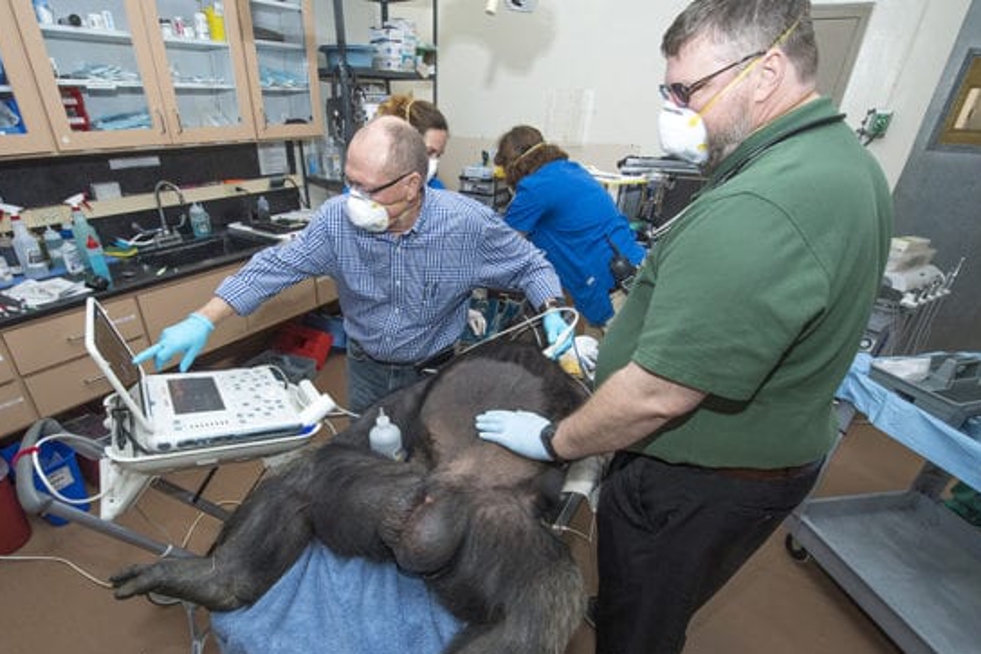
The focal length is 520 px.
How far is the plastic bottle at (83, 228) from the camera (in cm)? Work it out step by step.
Edges: (68, 197), (87, 262)
True span: about 32.6 cm
Span in the image = sqrt((87 - 68)^2 + (262 - 197)^2) = 68 px
Depth = focal length * true span / span in the image = 520 * 32.6 / 68 = 249.3 cm
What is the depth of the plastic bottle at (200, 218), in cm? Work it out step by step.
Edges: (196, 202), (203, 238)
True span: about 22.2 cm
Span in the image = sqrt((203 - 196)^2 + (238 - 202)^2) = 37 px
Depth = focal length * true span / span in the image = 520 * 22.2 / 37 = 312.0 cm
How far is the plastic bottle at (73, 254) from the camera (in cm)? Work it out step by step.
Edges: (63, 233), (76, 275)
True span: about 21.1 cm
Span in the image = sqrt((76 - 63)^2 + (275 - 233)^2) = 44 px
Depth = focal length * true span / span in the image = 520 * 21.1 / 44 = 249.4 cm
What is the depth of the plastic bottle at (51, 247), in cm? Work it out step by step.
Edges: (50, 225), (56, 269)
True span: about 21.5 cm
Span in the image = sqrt((56 - 50)^2 + (269 - 225)^2) = 44 px
Depth = focal length * true span / span in the image = 520 * 21.5 / 44 = 254.1 cm
